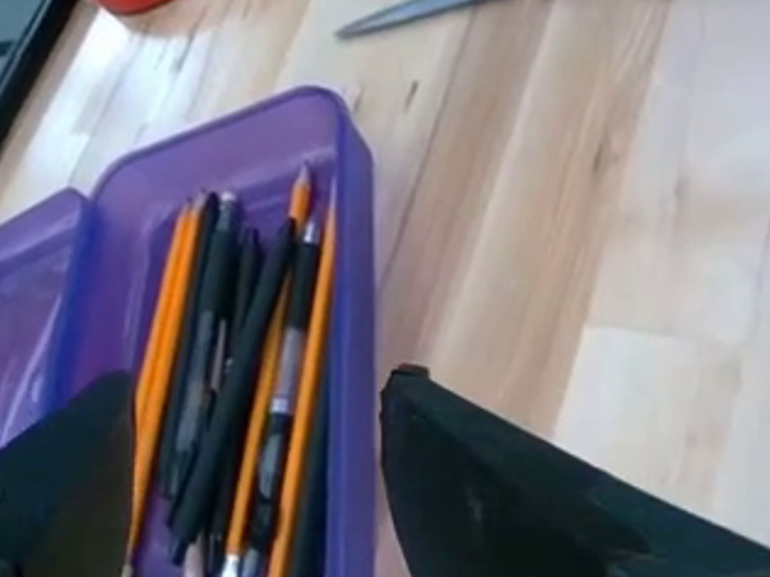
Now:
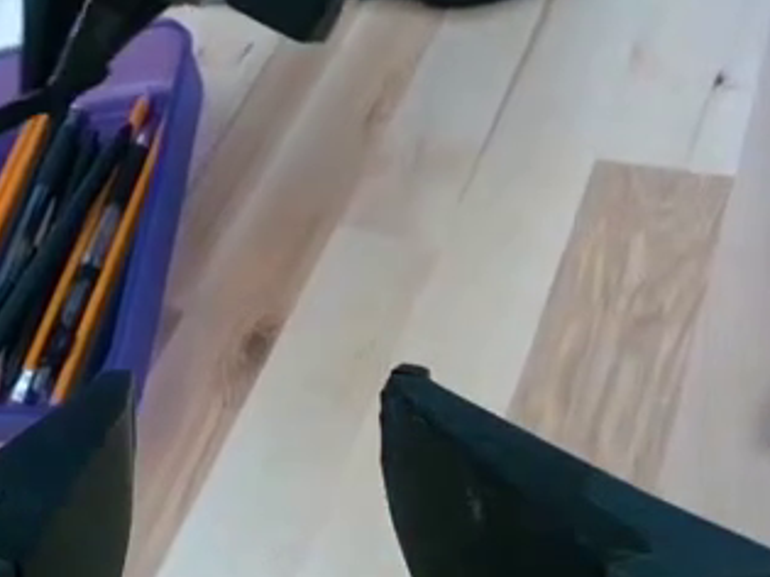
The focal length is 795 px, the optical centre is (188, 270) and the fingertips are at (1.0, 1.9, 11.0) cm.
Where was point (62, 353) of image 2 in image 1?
[268, 531]
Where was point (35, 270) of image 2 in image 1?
[218, 424]
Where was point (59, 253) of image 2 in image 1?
[242, 398]
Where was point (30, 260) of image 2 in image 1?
[211, 410]
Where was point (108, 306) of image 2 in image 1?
[313, 464]
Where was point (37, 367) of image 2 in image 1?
[243, 551]
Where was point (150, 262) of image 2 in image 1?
[352, 399]
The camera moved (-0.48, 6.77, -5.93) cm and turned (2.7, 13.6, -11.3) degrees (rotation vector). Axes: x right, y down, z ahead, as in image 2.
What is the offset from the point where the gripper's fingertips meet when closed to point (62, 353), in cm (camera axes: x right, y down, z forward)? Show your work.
In image 1: (268, 531)
Lens distortion: small
Corrected for the turn = (268, 531) rotated by (-2.7, -13.6, 11.3) degrees = (21, 569)
Disparity in y = 569 − 353 = 216 px
Pixels from centre = 569 − 270 = 299 px
Depth = (focal length × move down − pixels from centre × move ahead) / disparity = (795 × 6.77 − 299 × (-5.93)) / 216 = (5382.15 − (-1773.07)) / 216 = 7155.22 / 216 = 33.1 cm
Right of the camera = (x − centre x) × depth / focal length = (62 − 188) × 33.1 / 795 = -5.2 cm
Down from the camera = (y − centre y) × depth / focal length = (353 − 270) × 33.1 / 795 = 3.5 cm
Offset = (right, down, depth) − fingertips = (-5.2, 3.5, 33.1) − (1.0, 1.9, 11.0) = (-6.2, 1.6, 22.1) cm
Between the fingers? no
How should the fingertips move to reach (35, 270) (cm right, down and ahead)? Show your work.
In image 1: (218, 424)
Lens distortion: small
Corrected for the turn = (218, 424) rotated by (-2.7, -13.6, 11.3) degrees = (-8, 451)
Disparity in y = 451 − 270 = 181 px
Pixels from centre = 451 − 270 = 181 px
Depth = (focal length × move down − pixels from centre × move ahead) / disparity = (795 × 6.77 − 181 × (-5.93)) / 181 = (5382.15 − (-1073.33)) / 181 = 6455.48 / 181 = 35.7 cm
Right of the camera = (x − centre x) × depth / focal length = (35 − 188) × 35.7 / 795 = -6.9 cm
Down from the camera = (y − centre y) × depth / focal length = (270 − 270) × 35.7 / 795 = 0.0 cm
Offset = (right, down, depth) − fingertips = (-6.9, 0.0, 35.7) − (1.0, 1.9, 11.0) = (-7.9, -1.9, 24.7) cm
Between the fingers? no
